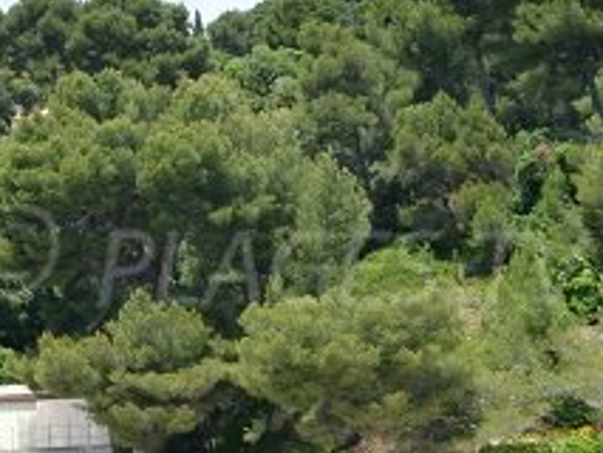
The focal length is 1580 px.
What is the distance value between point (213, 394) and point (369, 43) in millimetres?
22167

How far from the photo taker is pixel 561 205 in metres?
53.1

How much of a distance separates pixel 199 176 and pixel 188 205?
35.2 inches

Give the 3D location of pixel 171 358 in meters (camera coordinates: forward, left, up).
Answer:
(41.25, 3.40, -3.45)

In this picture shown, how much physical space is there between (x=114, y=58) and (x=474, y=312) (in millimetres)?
34596

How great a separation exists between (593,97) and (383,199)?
26.4 feet

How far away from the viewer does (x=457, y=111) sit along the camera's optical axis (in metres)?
55.9

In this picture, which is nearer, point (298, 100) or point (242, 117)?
point (242, 117)

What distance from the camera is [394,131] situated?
56.1 metres

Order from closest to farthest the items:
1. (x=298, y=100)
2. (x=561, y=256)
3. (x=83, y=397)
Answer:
(x=83, y=397) < (x=561, y=256) < (x=298, y=100)

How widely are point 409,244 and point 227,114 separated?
10771 mm

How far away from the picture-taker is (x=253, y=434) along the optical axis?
42.0 m

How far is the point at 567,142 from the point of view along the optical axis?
56.2m

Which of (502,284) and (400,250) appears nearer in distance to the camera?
(502,284)

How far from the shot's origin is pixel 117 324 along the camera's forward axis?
4198 cm

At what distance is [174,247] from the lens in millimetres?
44858

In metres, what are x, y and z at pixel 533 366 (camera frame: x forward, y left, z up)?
(40.18, -5.73, -3.51)

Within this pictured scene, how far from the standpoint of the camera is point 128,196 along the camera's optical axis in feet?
148

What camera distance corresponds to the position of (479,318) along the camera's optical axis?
47.8 meters

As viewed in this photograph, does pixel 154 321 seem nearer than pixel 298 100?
Yes

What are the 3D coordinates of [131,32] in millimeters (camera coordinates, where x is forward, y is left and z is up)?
(77987, 8365, 9573)

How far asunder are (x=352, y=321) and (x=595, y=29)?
22141mm

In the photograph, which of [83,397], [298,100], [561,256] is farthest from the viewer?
[298,100]
